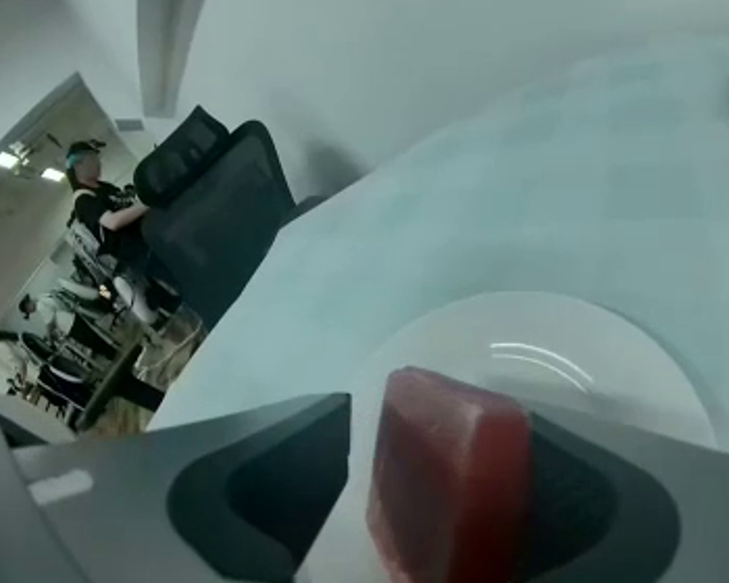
distance the spot at pixel [300, 125] and the plate at [602, 352]
Measure in cm. Number only.
115.3

How much distance separates the camera from the spot at pixel [342, 200], in cm? Number only.
37.4

Depth-wise, the spot at pixel [675, 440] or the plate at [602, 352]: which comes first?
spot at pixel [675, 440]

Now find how far the spot at pixel [598, 429] is from the spot at pixel [342, 200]. Measure in cm. Number only.
34.6

I'd like to know which is nearer the camera: the spot at pixel [300, 125] or the spot at pixel [238, 419].
spot at pixel [238, 419]

